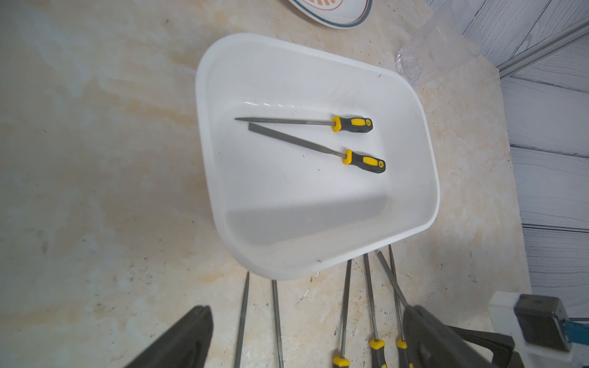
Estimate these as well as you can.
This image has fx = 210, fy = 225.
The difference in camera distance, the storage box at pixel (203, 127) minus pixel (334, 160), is -128 mm.
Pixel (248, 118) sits 198 mm from the camera.
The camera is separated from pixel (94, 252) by 137 mm.
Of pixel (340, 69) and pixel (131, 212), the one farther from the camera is pixel (340, 69).
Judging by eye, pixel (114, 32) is 158 mm from the camera.
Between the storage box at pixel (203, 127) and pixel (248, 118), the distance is 86 mm.
